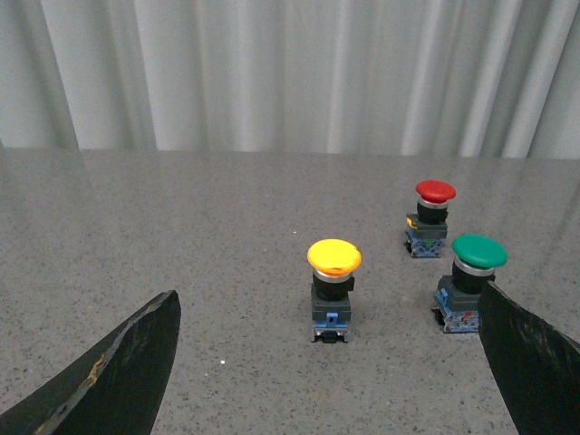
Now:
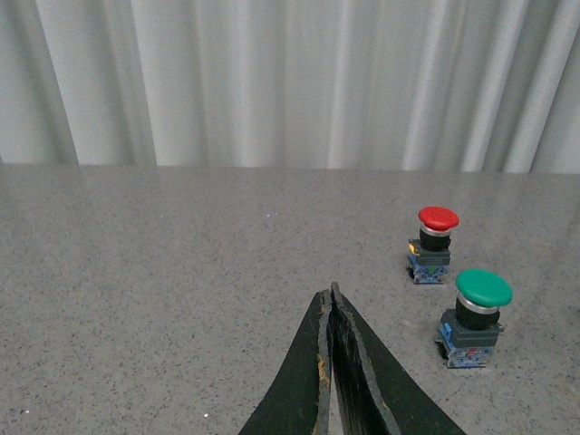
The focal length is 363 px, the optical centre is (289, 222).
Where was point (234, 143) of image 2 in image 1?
[233, 128]
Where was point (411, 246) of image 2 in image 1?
[409, 220]
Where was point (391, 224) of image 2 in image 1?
[390, 204]
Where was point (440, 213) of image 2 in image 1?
[438, 185]
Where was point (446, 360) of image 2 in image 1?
[442, 325]
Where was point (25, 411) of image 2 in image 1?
[28, 370]
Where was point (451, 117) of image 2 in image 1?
[450, 102]
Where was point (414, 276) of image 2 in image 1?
[412, 250]
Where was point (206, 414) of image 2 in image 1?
[206, 374]
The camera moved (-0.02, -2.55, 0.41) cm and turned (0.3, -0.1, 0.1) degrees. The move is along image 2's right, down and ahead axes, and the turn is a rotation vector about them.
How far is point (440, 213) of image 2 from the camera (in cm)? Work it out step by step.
In image 1: (438, 185)
Lens distortion: small
Corrected for the turn = (438, 185) rotated by (-0.3, 0.1, -0.1) degrees = (439, 187)
Parallax in y = 187 - 213 = -26 px
Pixels from centre = 187 - 222 = -35 px
Depth = (focal length * move down - pixels from centre * move ahead) / parallax = (363 * (-2.55) - (-35) * 0.41) / (-26) = (-925.65 - (-14.35)) / (-26) = -911.3 / (-26) = 35.0 cm
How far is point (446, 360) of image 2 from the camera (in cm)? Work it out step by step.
In image 1: (442, 325)
Lens distortion: small
Corrected for the turn = (442, 325) rotated by (-0.3, 0.1, -0.1) degrees = (443, 327)
Parallax in y = 327 - 360 = -33 px
Pixels from centre = 327 - 222 = 105 px
Depth = (focal length * move down - pixels from centre * move ahead) / parallax = (363 * (-2.55) - 105 * 0.41) / (-33) = (-925.65 - 43.05) / (-33) = -968.7 / (-33) = 29.4 cm
